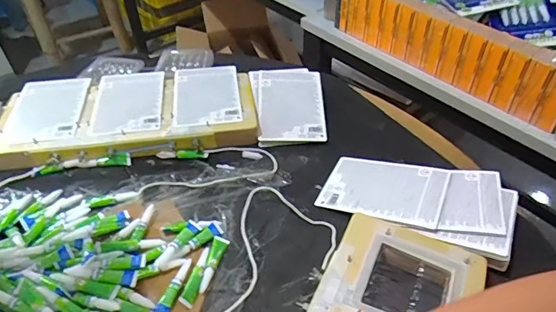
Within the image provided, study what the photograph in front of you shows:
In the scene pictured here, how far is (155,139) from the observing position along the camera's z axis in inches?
26.08

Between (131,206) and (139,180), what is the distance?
53 mm

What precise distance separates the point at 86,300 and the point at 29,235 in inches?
5.52

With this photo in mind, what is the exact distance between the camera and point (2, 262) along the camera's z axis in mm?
515

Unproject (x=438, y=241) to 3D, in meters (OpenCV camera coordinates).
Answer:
(0.202, 0.108, 0.520)

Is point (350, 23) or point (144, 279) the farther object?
point (350, 23)

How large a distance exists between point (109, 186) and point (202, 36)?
113.2 centimetres

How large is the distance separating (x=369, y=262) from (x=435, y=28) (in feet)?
1.713

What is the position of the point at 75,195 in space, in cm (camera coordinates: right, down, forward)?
(-29.3, 5.8, 59.8)

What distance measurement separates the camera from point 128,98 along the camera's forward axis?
28.60 inches

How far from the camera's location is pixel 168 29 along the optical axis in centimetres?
250.7

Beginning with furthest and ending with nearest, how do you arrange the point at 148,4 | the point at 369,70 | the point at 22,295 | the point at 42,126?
the point at 148,4 > the point at 369,70 > the point at 42,126 > the point at 22,295

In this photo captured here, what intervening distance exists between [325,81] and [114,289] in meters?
0.525

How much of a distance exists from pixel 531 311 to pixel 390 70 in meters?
0.649

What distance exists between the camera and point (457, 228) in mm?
523

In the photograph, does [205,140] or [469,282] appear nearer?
[469,282]

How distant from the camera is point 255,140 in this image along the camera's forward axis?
69.1 cm

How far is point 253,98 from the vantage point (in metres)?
0.749

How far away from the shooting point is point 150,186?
0.629 m

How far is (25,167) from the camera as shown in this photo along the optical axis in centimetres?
65.4

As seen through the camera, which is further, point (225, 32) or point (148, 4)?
point (148, 4)

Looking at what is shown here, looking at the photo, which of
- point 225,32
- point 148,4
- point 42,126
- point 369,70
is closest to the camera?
point 42,126

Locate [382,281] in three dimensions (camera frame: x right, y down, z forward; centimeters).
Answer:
(12.2, 14.8, 48.6)
